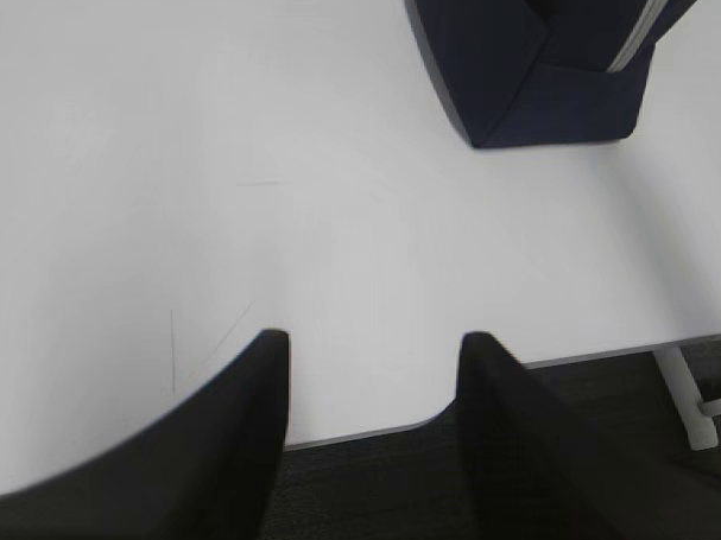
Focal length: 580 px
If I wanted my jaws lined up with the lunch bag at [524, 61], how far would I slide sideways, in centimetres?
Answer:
right: 9.7 centimetres
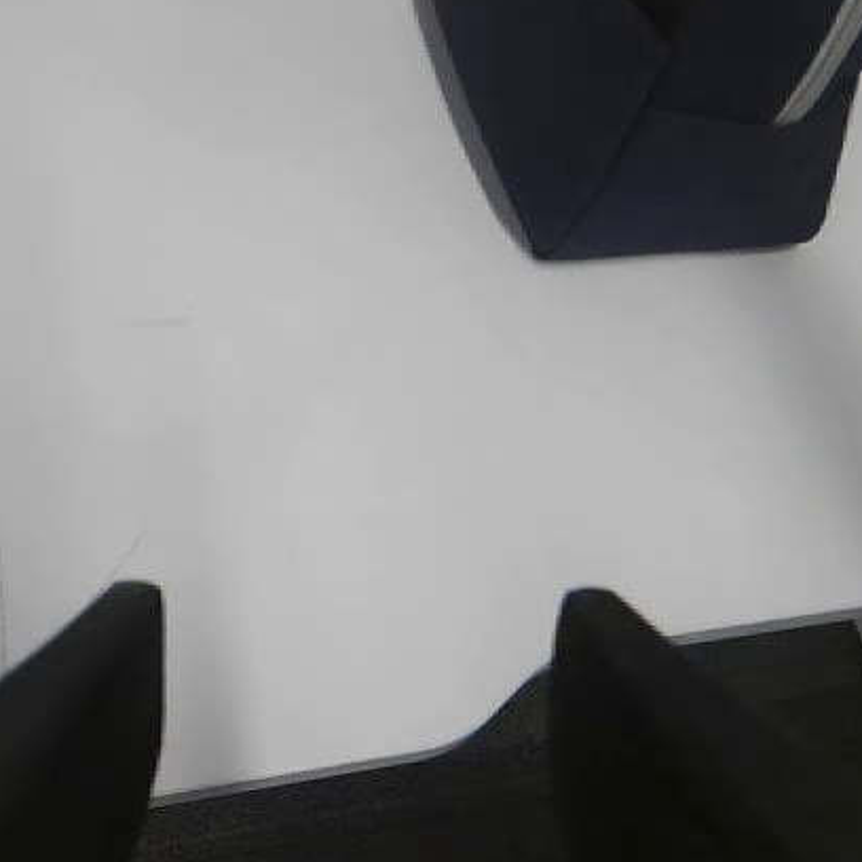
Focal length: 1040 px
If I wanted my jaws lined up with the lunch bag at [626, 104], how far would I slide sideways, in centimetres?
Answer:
right: 9.7 centimetres
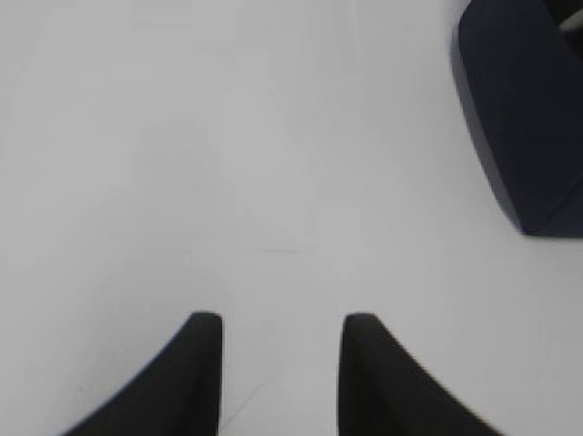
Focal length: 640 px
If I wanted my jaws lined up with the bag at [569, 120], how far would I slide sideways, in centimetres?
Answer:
right: 17.2 centimetres
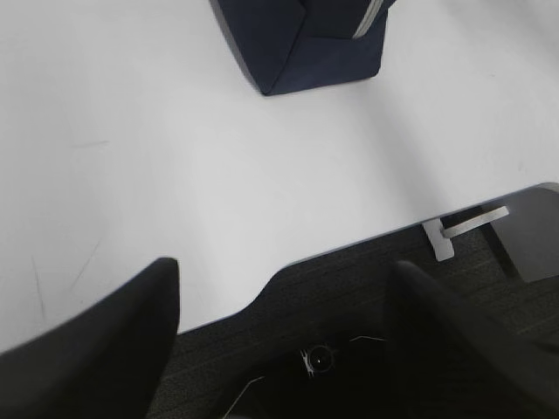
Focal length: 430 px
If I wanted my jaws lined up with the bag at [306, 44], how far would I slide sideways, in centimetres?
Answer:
right: 1.9 centimetres
